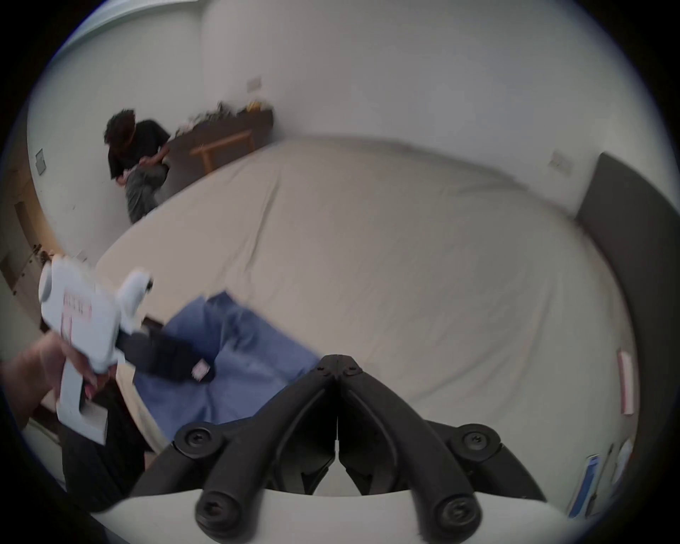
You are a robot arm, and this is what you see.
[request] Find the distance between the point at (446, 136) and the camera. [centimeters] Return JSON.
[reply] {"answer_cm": 86.6}
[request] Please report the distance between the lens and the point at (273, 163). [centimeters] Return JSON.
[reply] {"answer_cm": 75.1}
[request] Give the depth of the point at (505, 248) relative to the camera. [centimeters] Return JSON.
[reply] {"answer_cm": 37.3}
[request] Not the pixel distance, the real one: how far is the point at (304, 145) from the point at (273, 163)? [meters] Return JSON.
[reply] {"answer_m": 0.333}
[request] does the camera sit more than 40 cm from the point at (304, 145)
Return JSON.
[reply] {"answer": true}
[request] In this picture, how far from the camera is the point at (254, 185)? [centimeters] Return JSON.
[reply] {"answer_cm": 60.1}
